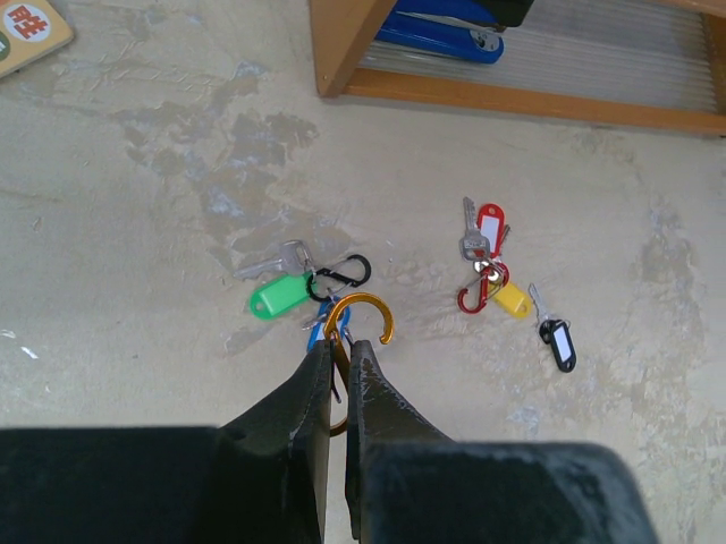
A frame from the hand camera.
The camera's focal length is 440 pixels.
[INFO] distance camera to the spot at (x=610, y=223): 42.3 cm
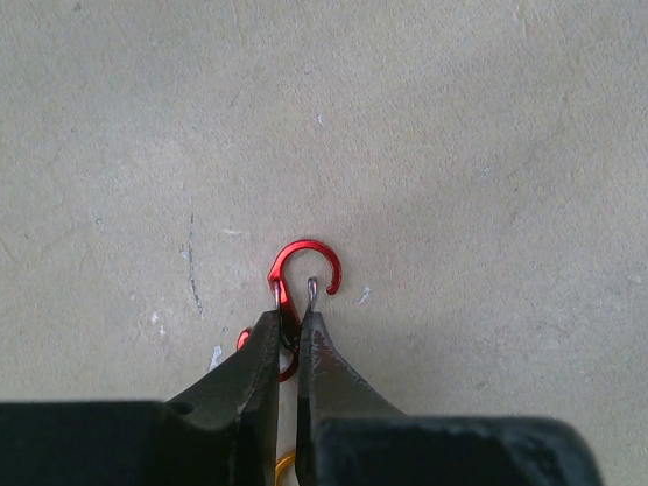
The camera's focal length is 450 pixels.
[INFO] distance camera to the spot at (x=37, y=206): 15.6 cm
